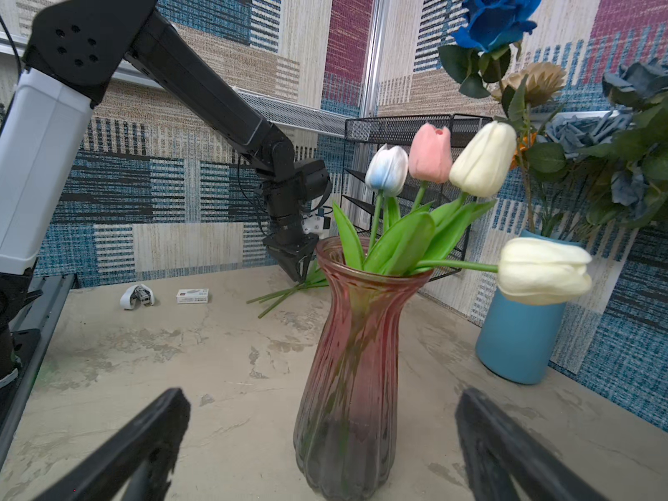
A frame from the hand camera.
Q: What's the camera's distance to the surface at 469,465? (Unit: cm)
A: About 9.0 centimetres.
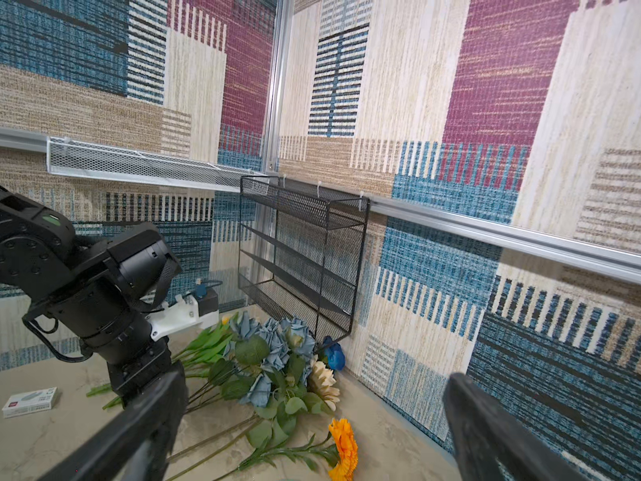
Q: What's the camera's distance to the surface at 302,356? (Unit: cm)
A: About 48.5 centimetres.
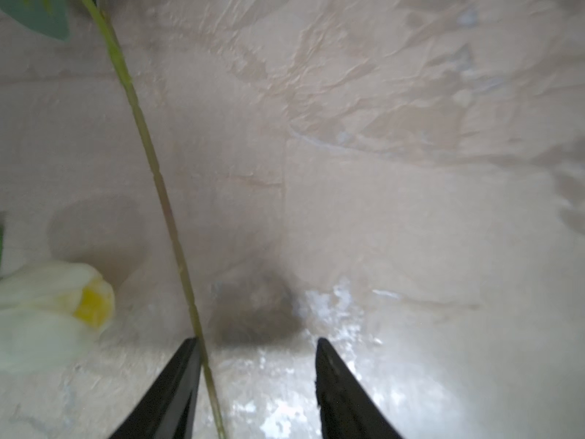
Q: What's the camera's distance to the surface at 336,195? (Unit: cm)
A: About 10.9 centimetres.
